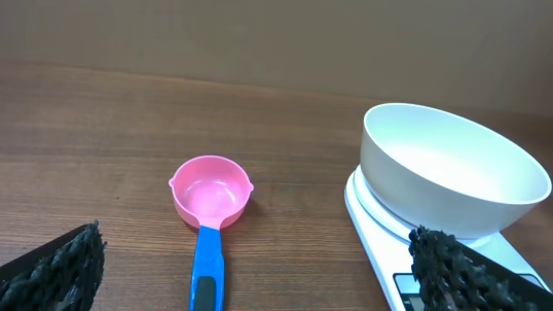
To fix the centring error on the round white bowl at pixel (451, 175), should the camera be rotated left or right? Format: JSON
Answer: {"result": "right"}
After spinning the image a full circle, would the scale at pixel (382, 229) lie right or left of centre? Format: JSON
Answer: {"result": "right"}
